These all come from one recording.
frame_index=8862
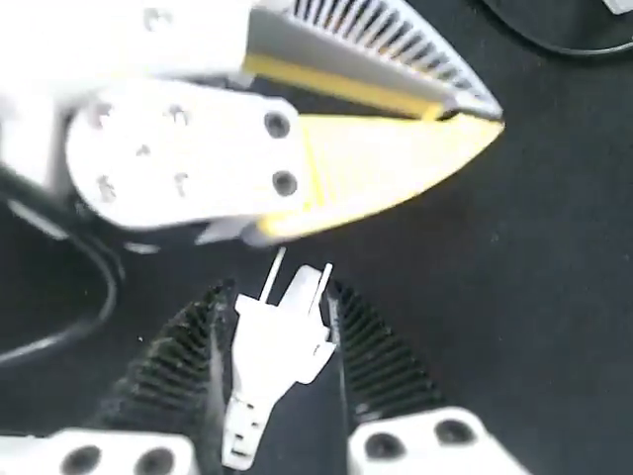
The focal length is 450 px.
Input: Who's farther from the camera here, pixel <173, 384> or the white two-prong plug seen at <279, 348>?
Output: From the camera's viewpoint, the farther of pixel <173, 384> and the white two-prong plug seen at <279, 348> is the white two-prong plug seen at <279, 348>.
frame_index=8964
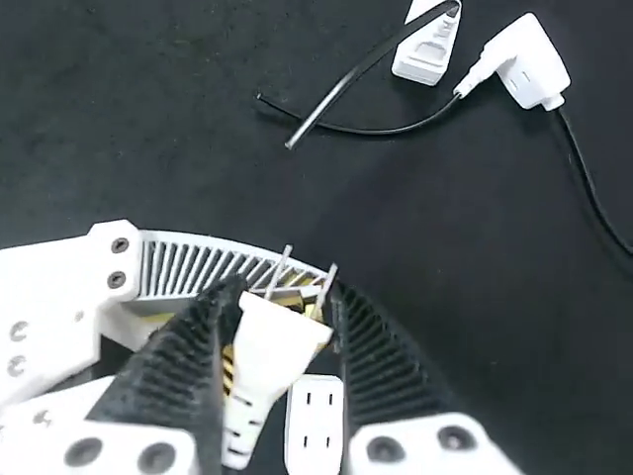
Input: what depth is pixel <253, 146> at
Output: The camera depth at pixel <253, 146> is 10.0 inches.
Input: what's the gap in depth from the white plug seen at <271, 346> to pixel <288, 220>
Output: Depth-wise, pixel <288, 220> exceeds the white plug seen at <271, 346> by 5.5 inches.
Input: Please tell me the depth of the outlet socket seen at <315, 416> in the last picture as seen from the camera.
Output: The camera depth at the outlet socket seen at <315, 416> in the last picture is 9.5 inches.
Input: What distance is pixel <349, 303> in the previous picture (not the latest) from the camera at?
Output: Pixel <349, 303> in the previous picture (not the latest) sits 4.8 inches from the camera.
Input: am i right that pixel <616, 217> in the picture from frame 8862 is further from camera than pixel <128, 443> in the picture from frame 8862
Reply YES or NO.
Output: YES
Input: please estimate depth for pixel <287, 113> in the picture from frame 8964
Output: The camera is separated from pixel <287, 113> in the picture from frame 8964 by 10.1 inches.
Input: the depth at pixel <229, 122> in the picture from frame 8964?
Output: The distance between the lens and pixel <229, 122> in the picture from frame 8964 is 10.0 inches.
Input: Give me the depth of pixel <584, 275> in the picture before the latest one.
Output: Relative to the camera, pixel <584, 275> in the picture before the latest one sits at a depth of 9.5 inches.
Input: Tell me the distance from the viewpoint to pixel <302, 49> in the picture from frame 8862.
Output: The z-distance from the camera to pixel <302, 49> in the picture from frame 8862 is 3.6 inches.
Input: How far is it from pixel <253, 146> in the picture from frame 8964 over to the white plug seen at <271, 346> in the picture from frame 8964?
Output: Measured in 3D, the distance from pixel <253, 146> in the picture from frame 8964 to the white plug seen at <271, 346> in the picture from frame 8964 is 6.4 inches.
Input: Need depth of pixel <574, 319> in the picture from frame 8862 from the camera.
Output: Relative to the camera, pixel <574, 319> in the picture from frame 8862 sits at a depth of 9.7 inches.
